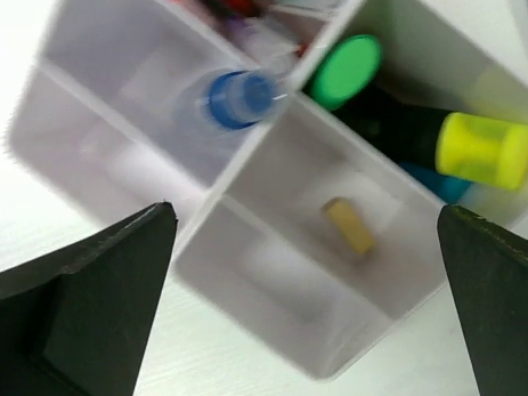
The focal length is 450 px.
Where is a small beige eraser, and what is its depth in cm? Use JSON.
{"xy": [350, 225], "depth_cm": 26.3}
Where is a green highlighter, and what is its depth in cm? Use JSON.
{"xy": [344, 71], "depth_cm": 15.4}
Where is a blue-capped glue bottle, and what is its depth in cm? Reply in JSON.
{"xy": [240, 98], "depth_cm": 15.1}
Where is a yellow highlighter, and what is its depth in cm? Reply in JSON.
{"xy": [490, 151], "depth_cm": 17.4}
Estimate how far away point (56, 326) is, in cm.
8.3
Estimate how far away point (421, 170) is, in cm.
20.3
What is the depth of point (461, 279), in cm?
12.7
